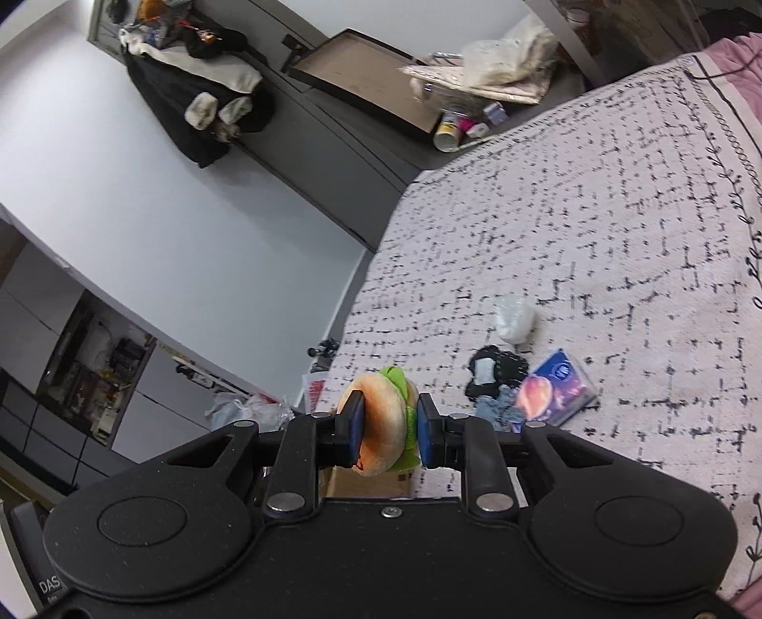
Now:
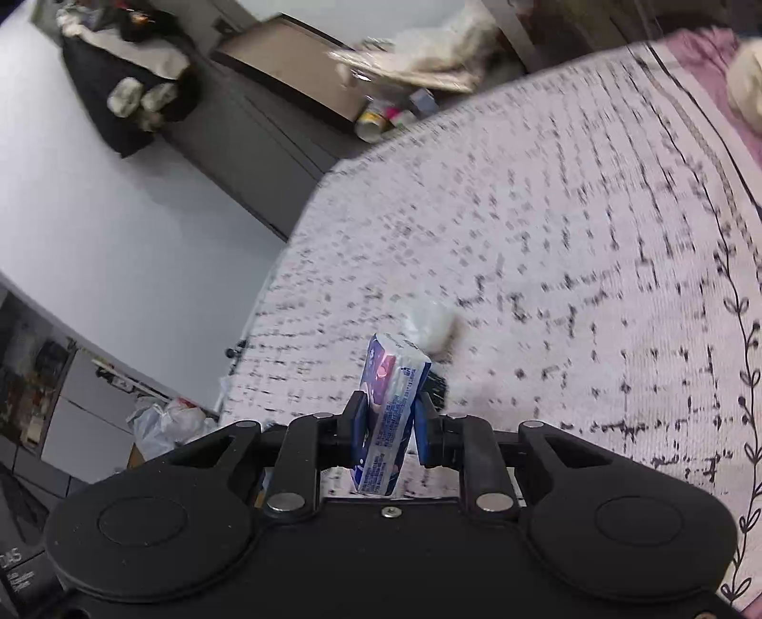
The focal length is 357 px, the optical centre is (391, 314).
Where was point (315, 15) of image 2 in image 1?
[381, 30]
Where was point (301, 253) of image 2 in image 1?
[392, 258]
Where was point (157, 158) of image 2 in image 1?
[236, 168]
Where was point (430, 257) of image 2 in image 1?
[513, 262]
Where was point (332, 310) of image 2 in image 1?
[425, 309]
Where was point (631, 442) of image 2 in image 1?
[674, 415]
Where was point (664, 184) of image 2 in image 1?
[708, 197]
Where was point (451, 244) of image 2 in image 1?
[530, 251]
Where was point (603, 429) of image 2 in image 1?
[652, 404]
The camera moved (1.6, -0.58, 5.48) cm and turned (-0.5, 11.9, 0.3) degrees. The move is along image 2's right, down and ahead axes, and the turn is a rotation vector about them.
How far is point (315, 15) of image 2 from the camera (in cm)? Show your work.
Match in image 1: (381, 30)
Lens distortion: too large to triangulate
Estimated depth ≈ 73.8 cm
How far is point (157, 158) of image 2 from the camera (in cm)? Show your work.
Match in image 1: (236, 168)
Lens distortion: too large to triangulate
Estimated depth ≈ 116.7 cm
